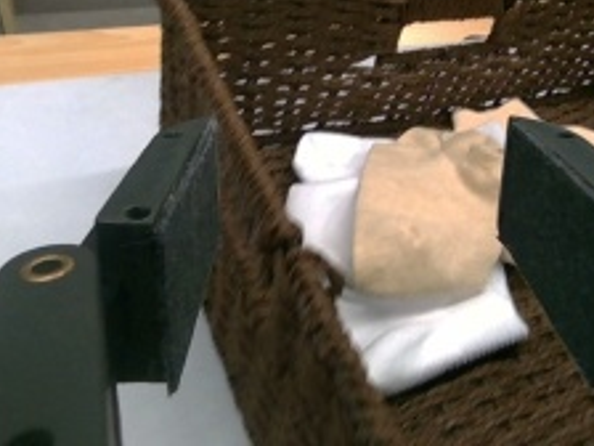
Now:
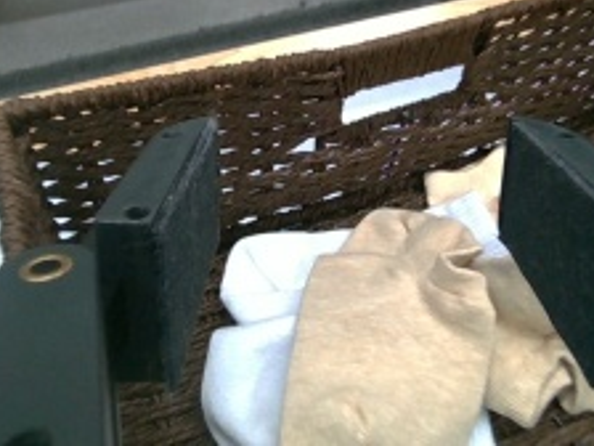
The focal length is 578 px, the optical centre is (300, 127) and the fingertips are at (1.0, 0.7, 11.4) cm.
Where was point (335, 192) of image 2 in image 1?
[380, 115]
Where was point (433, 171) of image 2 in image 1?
[460, 109]
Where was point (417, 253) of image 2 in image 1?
[451, 151]
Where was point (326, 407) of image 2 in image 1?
[388, 226]
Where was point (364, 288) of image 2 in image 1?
[414, 162]
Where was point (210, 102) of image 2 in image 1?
[309, 4]
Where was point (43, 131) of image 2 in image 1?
[190, 1]
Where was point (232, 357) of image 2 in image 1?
[308, 200]
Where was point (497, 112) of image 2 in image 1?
[515, 66]
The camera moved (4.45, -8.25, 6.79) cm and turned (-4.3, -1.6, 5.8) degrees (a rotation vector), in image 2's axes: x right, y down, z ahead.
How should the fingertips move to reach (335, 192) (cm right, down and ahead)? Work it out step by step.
In image 1: (380, 115)
Lens distortion: small
With the camera's turn undone = (380, 115) rotated by (4.3, 1.6, -5.8) degrees = (393, 62)
Shift in y = 62 - 192 = -130 px
Pixels from centre = 62 - 127 = -65 px
Depth = (focal length * move down - pixels from centre * move ahead) / shift = (578 * (-8.25) - (-65) * 6.79) / (-130) = (-4768.5 - (-441.35)) / (-130) = -4327.15 / (-130) = 33.3 cm
Right of the camera = (x - centre x) * depth / focal length = (335 - 300) * 33.3 / 578 = 2.0 cm
Down from the camera = (y - centre y) * depth / focal length = (192 - 127) * 33.3 / 578 = 3.7 cm
Offset = (right, down, depth) - fingertips = (2.0, 3.7, 33.3) - (1.0, 0.7, 11.4) = (1.0, 3.0, 21.9) cm
Between the fingers? no
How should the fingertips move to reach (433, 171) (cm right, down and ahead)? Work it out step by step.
In image 1: (460, 109)
Lens distortion: small
With the camera's turn undone = (460, 109) rotated by (4.3, 1.6, -5.8) degrees = (474, 48)
Shift in y = 48 - 171 = -123 px
Pixels from centre = 48 - 127 = -79 px
Depth = (focal length * move down - pixels from centre * move ahead) / shift = (578 * (-8.25) - (-79) * 6.79) / (-123) = (-4768.5 - (-536.41)) / (-123) = -4232.09 / (-123) = 34.4 cm
Right of the camera = (x - centre x) * depth / focal length = (433 - 300) * 34.4 / 578 = 7.9 cm
Down from the camera = (y - centre y) * depth / focal length = (171 - 127) * 34.4 / 578 = 2.6 cm
Offset = (right, down, depth) - fingertips = (7.9, 2.6, 34.4) - (1.0, 0.7, 11.4) = (6.9, 1.9, 23.0) cm
Between the fingers? no
